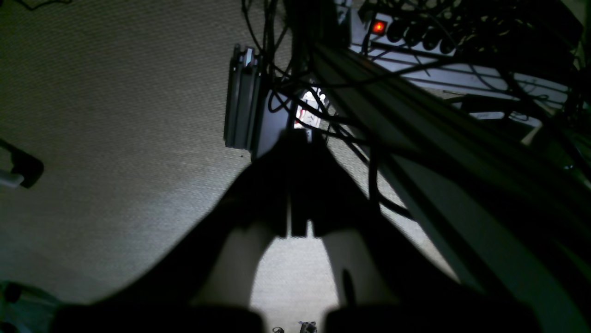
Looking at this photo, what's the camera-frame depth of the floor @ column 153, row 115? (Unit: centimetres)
57 centimetres.
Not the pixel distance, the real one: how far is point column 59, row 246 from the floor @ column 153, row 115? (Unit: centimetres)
57 centimetres.
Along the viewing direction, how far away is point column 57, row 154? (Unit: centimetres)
60 centimetres.
